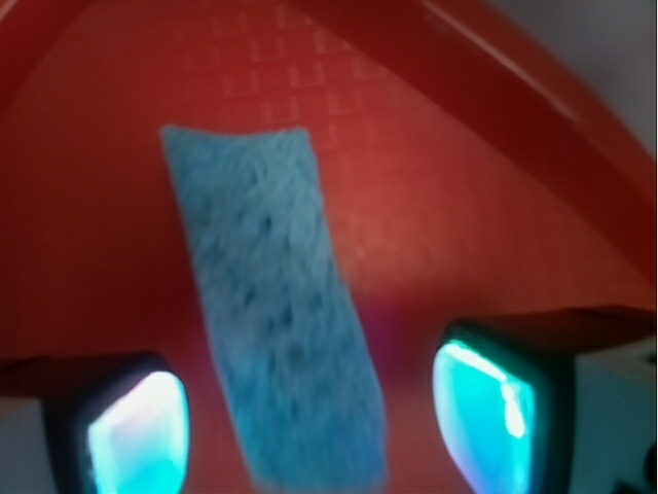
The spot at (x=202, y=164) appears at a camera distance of 0.106 m.
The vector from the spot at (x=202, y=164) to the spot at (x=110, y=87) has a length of 0.041 m.
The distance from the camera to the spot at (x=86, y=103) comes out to 0.106 m.
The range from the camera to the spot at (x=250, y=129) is 0.108 m.
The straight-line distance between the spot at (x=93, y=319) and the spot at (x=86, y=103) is 0.070 m.
